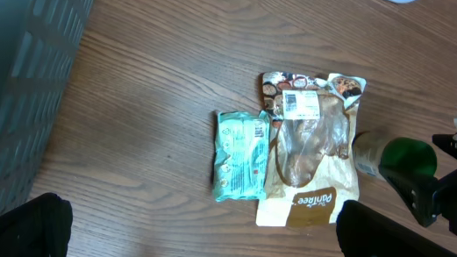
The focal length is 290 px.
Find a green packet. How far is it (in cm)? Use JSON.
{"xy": [243, 127], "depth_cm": 38.1}
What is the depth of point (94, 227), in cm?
37.5
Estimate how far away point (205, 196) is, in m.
0.402
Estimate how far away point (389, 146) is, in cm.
38.0
